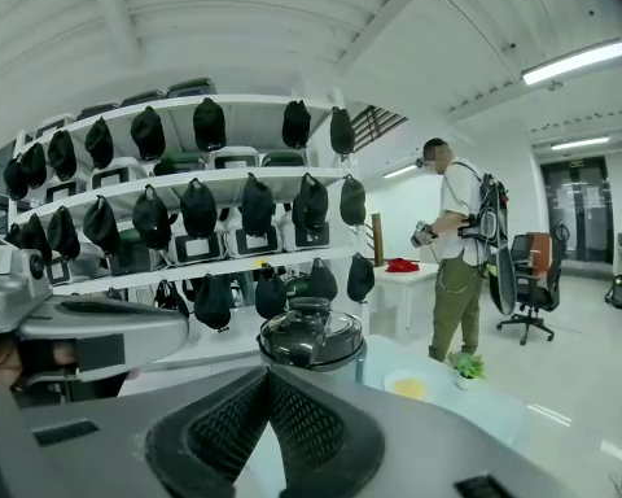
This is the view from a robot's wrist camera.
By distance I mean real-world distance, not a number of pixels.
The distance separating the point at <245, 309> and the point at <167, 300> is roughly 2.1 ft.
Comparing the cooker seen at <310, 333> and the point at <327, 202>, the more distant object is the point at <327, 202>.
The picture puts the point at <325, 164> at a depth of 4.7 ft.
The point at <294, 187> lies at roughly 3.9 ft from the camera.
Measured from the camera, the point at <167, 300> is 2.2 ft away.
